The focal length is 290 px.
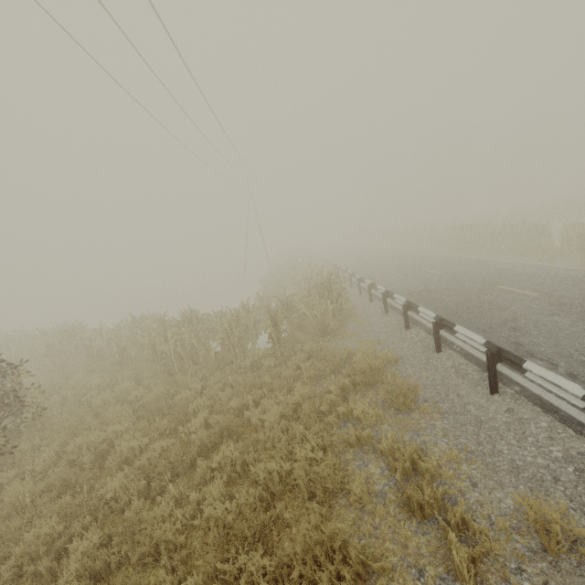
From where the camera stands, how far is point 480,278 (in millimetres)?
12648

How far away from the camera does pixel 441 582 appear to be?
3037 mm

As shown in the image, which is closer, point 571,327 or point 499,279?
point 571,327

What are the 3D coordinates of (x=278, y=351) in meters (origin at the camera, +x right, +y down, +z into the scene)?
(-0.44, 1.84, 9.15)

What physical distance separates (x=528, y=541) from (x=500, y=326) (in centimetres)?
584

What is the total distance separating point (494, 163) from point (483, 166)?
408 cm

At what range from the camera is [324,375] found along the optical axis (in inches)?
304

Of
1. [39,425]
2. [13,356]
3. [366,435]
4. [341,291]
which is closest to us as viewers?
[366,435]

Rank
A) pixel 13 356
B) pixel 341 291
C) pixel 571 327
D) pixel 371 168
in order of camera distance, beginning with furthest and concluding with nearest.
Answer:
pixel 371 168 → pixel 13 356 → pixel 341 291 → pixel 571 327

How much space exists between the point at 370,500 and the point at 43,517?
17.3 feet

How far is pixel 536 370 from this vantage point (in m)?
4.75

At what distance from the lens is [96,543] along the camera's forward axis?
4195 millimetres

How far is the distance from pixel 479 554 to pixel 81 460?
24.3ft

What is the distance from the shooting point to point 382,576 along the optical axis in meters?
3.25

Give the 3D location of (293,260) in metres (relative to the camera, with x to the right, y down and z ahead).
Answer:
(0.14, -3.33, 30.00)

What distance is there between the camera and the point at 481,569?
118 inches

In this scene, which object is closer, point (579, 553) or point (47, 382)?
point (579, 553)

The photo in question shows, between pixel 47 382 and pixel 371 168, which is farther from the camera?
pixel 371 168

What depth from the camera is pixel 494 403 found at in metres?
5.41

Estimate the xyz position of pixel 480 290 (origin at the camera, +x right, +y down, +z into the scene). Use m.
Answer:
(7.12, -0.09, 11.09)
